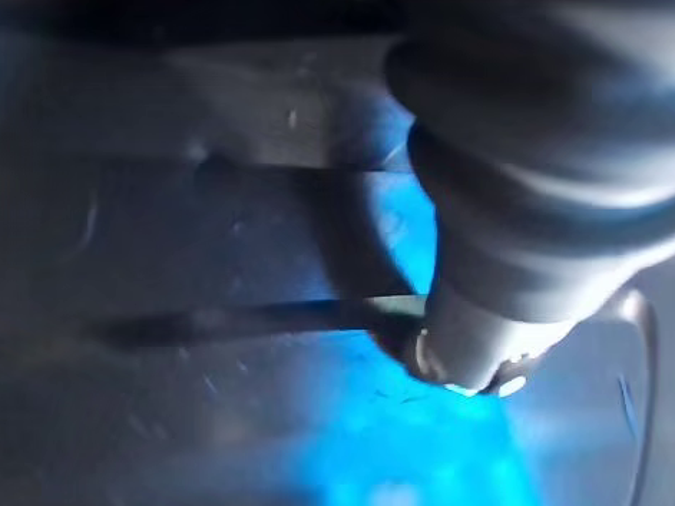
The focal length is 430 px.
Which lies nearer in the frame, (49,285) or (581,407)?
(49,285)

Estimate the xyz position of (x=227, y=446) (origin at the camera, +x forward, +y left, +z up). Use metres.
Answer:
(0.104, 0.028, -0.048)

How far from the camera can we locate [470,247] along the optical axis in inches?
2.81

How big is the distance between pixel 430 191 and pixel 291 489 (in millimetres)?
87

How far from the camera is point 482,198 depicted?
64mm

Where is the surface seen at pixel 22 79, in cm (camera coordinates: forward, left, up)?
(9.0, 6.4, 3.5)

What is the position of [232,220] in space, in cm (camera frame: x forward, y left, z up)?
(10.8, 2.6, 0.8)

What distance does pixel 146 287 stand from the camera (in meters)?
0.101

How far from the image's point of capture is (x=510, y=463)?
145mm

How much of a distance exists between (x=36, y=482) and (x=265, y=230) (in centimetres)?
7.5

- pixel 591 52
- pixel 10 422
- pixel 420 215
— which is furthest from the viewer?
pixel 420 215

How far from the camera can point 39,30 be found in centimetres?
8.8

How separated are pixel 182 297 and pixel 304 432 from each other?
4.8 centimetres

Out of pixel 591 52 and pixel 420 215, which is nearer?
pixel 591 52

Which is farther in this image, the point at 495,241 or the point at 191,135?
the point at 191,135

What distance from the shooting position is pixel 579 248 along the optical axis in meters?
0.062

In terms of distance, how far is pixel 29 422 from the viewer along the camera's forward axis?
8.8 centimetres

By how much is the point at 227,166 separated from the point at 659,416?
0.681 ft

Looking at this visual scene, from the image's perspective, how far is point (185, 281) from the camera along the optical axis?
0.339ft

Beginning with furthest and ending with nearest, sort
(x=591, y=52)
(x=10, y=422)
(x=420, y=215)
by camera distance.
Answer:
(x=420, y=215), (x=10, y=422), (x=591, y=52)

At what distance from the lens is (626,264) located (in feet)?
0.208

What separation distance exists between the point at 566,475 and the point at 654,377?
7.0cm
